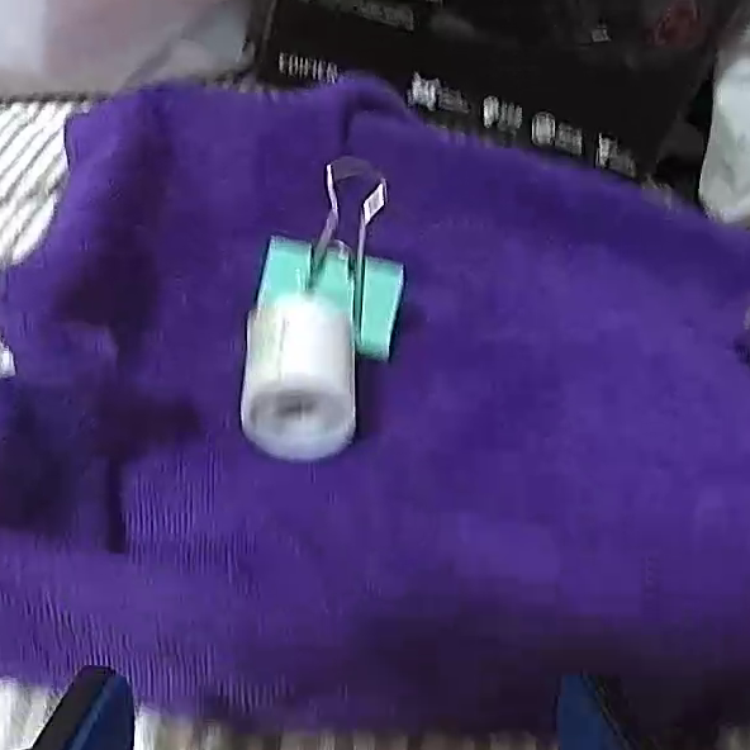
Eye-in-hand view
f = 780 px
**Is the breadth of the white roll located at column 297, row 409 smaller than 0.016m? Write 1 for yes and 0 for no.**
0

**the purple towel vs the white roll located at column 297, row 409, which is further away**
It's the purple towel.

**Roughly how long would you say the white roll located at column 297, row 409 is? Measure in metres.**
It's 0.043m long.

